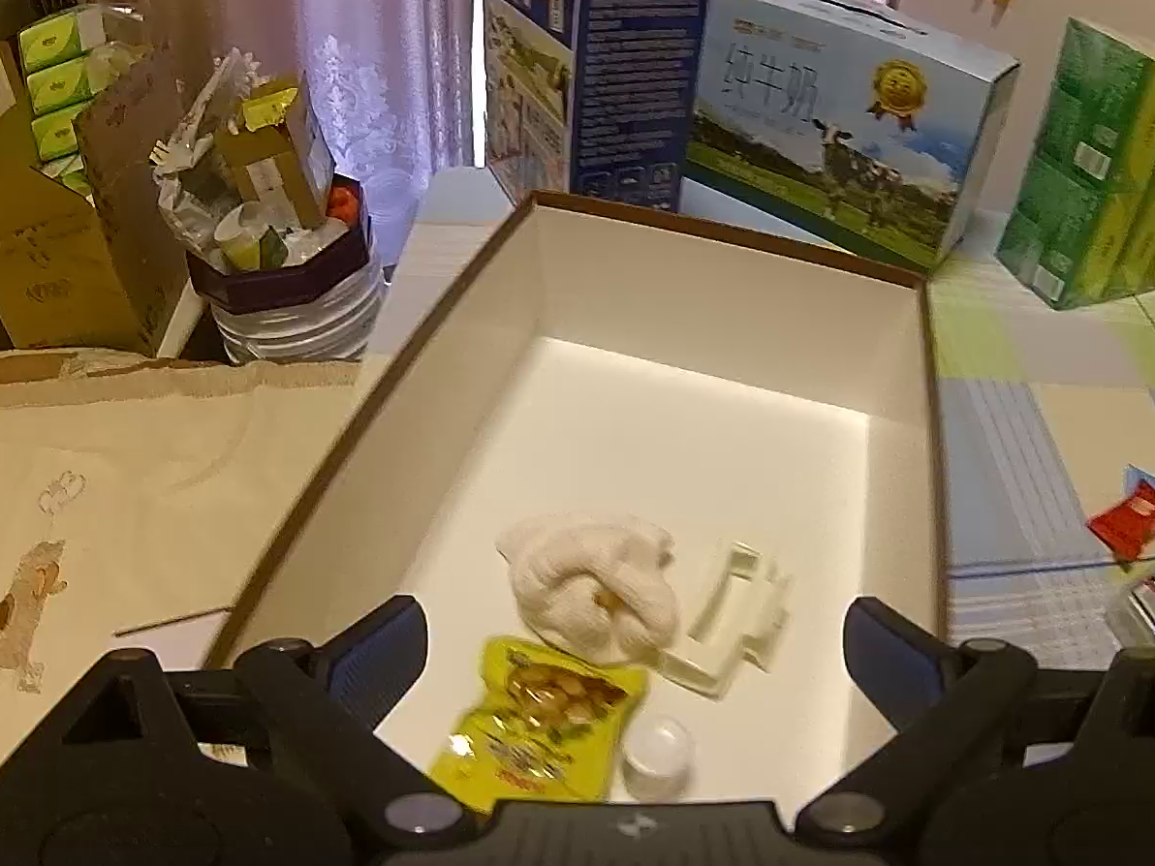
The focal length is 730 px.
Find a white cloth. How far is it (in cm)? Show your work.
Location: (587, 579)
Edge pixels: (516, 596), (666, 581)
Apparent size = sqrt((666 - 516)**2 + (596 - 581)**2) = 151 px
Actual size ~ 6.9 cm
Distance from the camera = focal length * actual size / apparent size = 730 * 6.9 / 151 = 33.4 cm
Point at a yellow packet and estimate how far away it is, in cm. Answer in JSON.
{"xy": [539, 737], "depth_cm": 29.7}
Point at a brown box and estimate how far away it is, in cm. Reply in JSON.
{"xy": [280, 164], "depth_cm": 87.4}
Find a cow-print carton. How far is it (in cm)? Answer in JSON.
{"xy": [857, 120], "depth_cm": 54.5}
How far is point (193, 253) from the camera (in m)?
0.889
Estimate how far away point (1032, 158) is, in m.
0.575
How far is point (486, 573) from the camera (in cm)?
37.4
